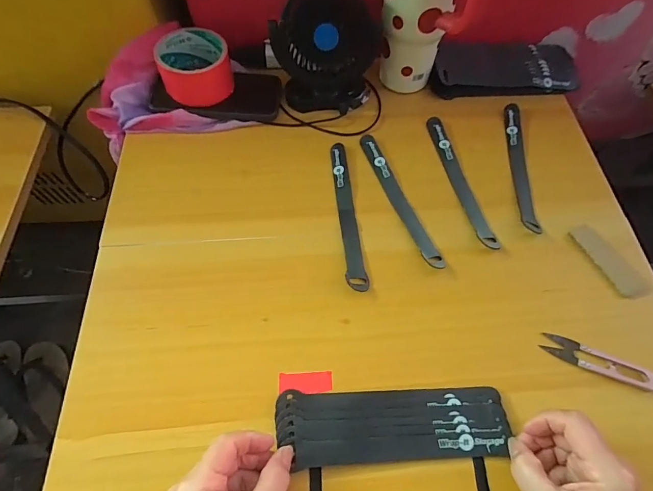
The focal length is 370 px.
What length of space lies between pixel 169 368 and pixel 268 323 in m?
0.10

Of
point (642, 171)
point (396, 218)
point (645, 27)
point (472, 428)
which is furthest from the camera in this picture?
point (642, 171)

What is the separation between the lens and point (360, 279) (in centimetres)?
38.0

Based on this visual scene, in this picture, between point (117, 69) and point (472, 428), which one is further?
point (117, 69)

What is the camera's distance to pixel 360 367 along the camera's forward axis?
0.35 metres

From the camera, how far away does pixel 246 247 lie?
41.3cm

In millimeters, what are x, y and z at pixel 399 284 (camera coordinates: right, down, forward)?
(75, 40, 381)

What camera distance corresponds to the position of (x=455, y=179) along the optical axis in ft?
1.47

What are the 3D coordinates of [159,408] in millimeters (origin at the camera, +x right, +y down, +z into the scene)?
(-152, 149, 342)

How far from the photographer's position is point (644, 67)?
57.6cm

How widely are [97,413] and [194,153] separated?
0.30 meters

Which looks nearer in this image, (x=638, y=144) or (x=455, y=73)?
(x=455, y=73)

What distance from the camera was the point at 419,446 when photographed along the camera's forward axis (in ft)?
1.03

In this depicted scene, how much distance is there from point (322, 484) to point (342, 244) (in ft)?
0.73

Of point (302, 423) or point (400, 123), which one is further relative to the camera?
point (400, 123)

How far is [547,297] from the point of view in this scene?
14.76 inches

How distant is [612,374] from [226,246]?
1.306 feet

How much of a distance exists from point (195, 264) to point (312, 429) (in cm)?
20.5

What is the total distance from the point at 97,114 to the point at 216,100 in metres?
0.17

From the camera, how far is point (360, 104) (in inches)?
19.65

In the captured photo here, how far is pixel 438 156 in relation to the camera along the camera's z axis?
464mm

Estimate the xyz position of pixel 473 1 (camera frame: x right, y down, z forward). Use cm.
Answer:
(14.6, -24.0, 36.8)

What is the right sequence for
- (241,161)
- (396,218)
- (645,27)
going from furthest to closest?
(645,27)
(241,161)
(396,218)
